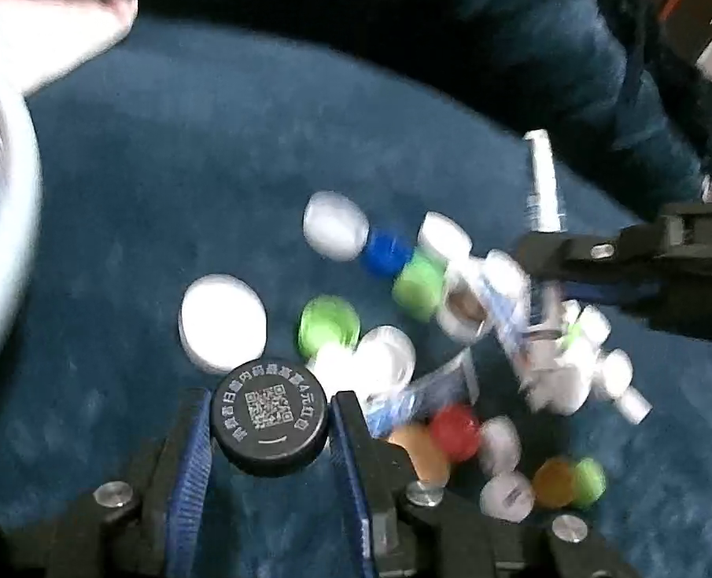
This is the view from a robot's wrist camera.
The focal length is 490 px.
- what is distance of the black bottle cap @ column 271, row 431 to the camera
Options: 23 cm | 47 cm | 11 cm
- 11 cm
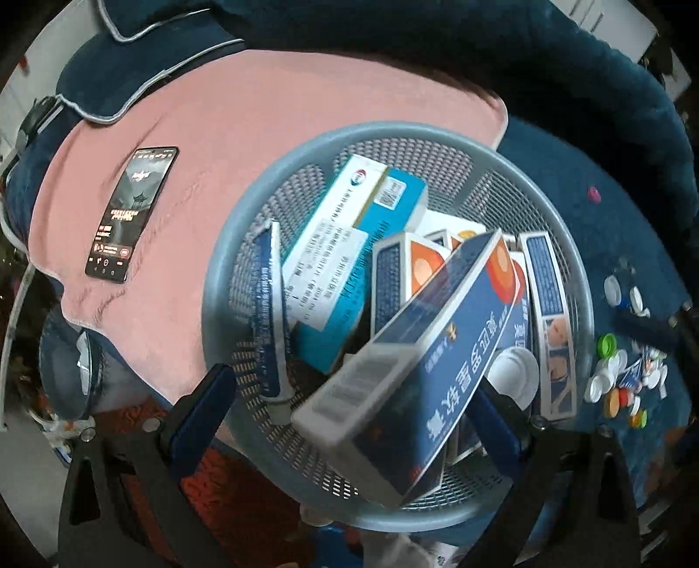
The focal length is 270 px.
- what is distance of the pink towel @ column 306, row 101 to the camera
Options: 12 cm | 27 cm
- 27 cm
